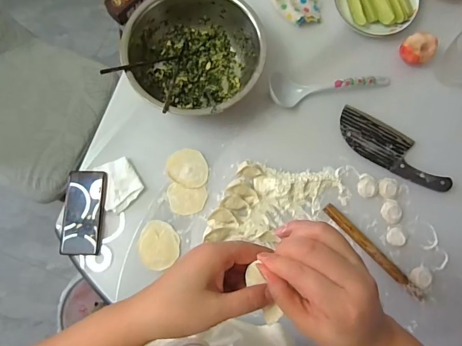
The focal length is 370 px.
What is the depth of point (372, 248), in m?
0.678
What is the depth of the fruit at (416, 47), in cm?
77.9
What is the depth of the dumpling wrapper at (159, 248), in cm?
70.2
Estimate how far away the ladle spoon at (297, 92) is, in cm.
76.0
